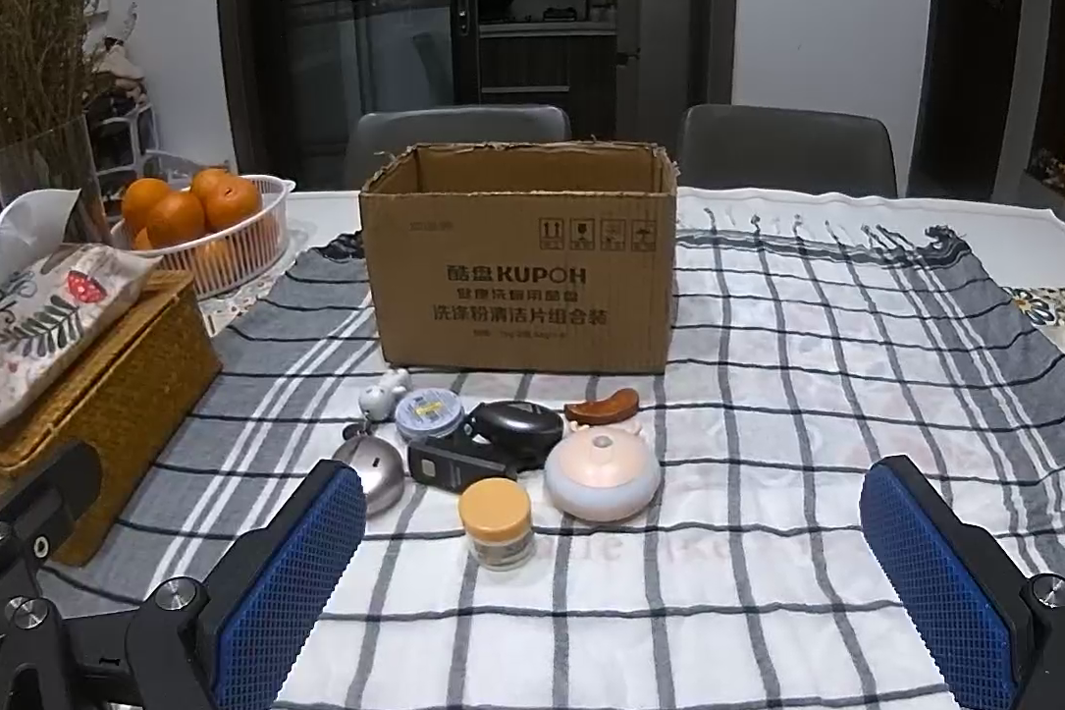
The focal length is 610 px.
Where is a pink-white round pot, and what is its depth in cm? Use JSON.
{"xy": [602, 475], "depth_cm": 33.9}
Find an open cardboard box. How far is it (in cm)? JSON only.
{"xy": [519, 265], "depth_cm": 42.5}
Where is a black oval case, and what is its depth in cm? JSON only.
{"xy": [516, 430], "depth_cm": 37.0}
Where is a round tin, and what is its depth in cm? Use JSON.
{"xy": [429, 414], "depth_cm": 40.2}
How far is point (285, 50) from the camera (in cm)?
162.1
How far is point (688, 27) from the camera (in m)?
1.721
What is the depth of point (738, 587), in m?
0.300
